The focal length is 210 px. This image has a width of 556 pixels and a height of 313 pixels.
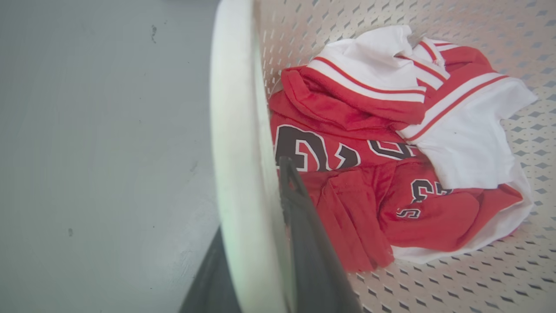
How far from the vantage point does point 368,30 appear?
19.0 cm

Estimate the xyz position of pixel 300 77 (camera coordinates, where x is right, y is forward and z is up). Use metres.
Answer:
(0.023, 0.200, 0.068)

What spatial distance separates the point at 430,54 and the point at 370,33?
2.53 inches

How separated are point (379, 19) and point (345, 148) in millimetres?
117

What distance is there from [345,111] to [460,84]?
0.112 meters

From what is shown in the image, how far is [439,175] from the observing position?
18.7 centimetres

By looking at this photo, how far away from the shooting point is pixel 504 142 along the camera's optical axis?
0.687 feet

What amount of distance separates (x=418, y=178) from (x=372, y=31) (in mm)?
139

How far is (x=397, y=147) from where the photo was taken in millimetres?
206

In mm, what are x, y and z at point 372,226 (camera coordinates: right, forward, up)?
(85, 188, -68)

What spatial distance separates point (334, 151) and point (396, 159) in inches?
2.40

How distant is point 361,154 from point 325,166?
0.037 metres

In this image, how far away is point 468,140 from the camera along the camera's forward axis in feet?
0.633

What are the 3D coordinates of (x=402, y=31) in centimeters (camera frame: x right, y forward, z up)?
(11.1, 18.5, 10.5)

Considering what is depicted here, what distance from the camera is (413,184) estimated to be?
0.632ft

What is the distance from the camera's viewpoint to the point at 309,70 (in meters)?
0.197

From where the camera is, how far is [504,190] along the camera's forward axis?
203mm

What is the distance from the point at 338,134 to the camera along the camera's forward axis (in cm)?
20.4
